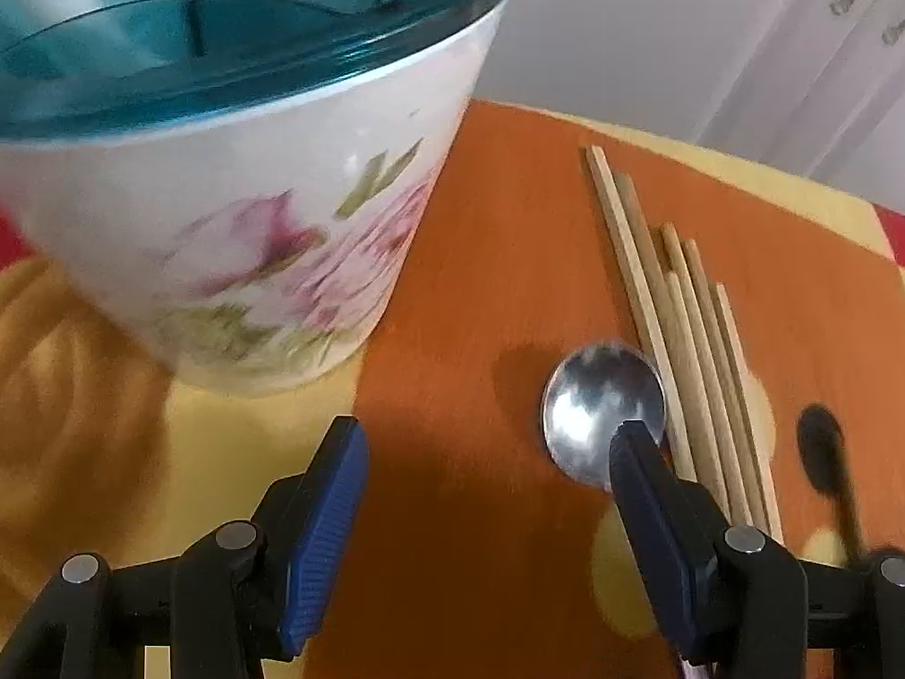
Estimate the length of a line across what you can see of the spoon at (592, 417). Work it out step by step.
Physical size ≈ 4.0 cm
Opposite edges: (551, 457), (649, 363)
Apparent size = sqrt((649 - 551)^2 + (457 - 363)^2) = 136 px
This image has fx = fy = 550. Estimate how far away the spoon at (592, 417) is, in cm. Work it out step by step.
Distance = focal length * physical size / apparent size = 550 * 4.0 / 136 = 16.2 cm
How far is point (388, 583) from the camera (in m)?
0.13
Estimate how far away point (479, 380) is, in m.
0.17
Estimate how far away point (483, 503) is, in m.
0.15
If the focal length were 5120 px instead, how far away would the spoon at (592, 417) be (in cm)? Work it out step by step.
Distance = focal length * physical size / apparent size = 5120 * 4.0 / 136 = 150.6 cm
